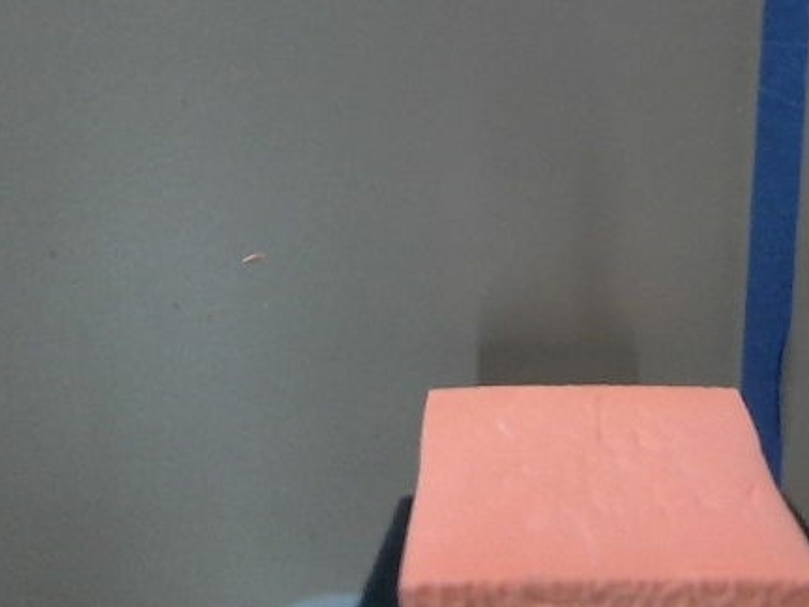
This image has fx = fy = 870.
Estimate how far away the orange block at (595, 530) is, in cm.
12.7
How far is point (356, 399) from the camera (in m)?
0.186
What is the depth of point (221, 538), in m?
0.192
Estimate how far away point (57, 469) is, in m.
0.190
